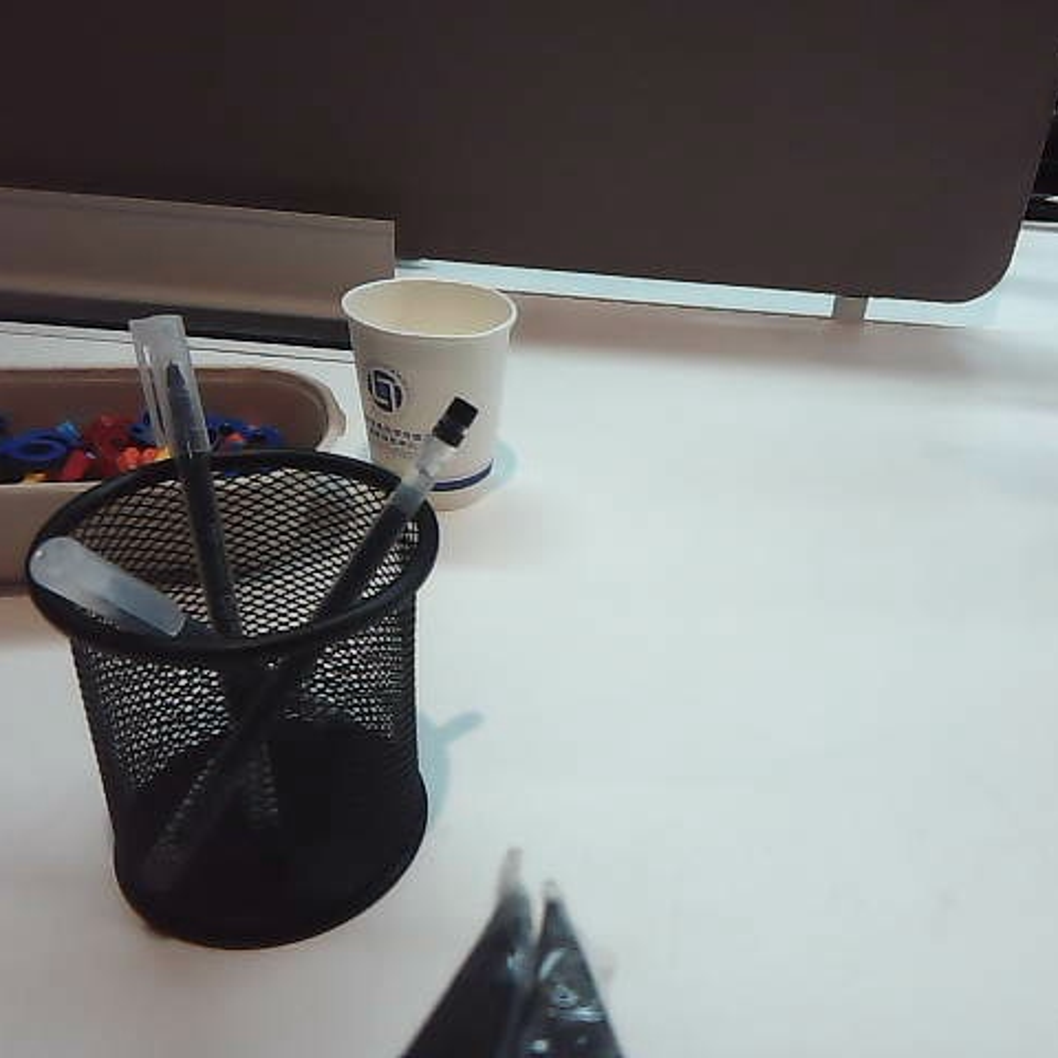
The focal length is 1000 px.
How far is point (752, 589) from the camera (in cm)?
41.4
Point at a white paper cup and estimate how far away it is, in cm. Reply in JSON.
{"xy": [408, 364], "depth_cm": 40.2}
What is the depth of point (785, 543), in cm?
44.8
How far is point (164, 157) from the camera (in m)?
0.662
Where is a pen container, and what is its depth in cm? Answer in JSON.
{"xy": [316, 836], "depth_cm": 25.0}
